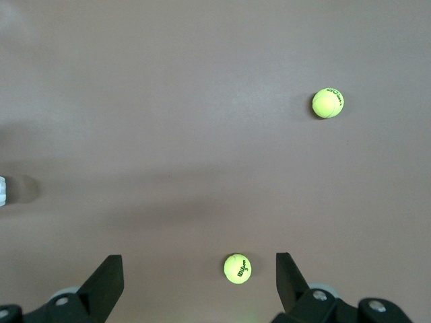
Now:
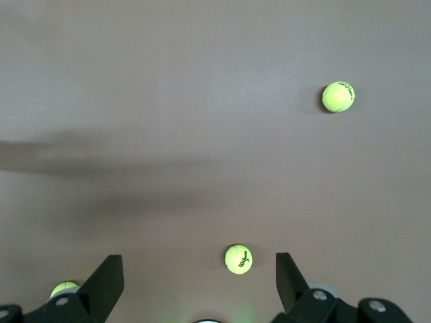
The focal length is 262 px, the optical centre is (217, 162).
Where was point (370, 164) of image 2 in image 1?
[364, 168]
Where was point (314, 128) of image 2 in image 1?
[306, 134]
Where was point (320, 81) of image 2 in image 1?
[310, 88]
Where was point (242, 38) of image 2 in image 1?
[230, 50]
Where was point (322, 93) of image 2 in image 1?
[312, 100]
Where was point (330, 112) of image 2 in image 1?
[320, 118]
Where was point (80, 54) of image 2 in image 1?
[75, 73]
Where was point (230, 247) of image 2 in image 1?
[229, 257]
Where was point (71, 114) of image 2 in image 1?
[68, 131]
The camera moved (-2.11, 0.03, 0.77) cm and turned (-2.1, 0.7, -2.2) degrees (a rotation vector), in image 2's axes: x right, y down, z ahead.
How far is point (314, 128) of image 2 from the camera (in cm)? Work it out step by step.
Match in image 1: (306, 134)
Lens distortion: small
With the camera's turn undone = (306, 134) rotated by (2.1, -0.7, 2.2) degrees = (304, 128)
Shift in x = 304 - 314 = -10 px
Pixels from centre = 304 - 217 = 87 px
Depth = (focal length * move right - pixels from centre * move ahead) / shift = (262 * (-2.11) - 87 * 0.77) / (-10) = (-552.82 - 66.99) / (-10) = -619.81 / (-10) = 62.0 cm
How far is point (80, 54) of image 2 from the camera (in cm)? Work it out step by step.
Match in image 1: (75, 73)
Lens distortion: small
With the camera's turn undone = (75, 73) rotated by (2.1, -0.7, 2.2) degrees = (73, 56)
Shift in x = 73 - 80 = -7 px, too small to triangulate
Depth by eye ≈ 59.6 cm
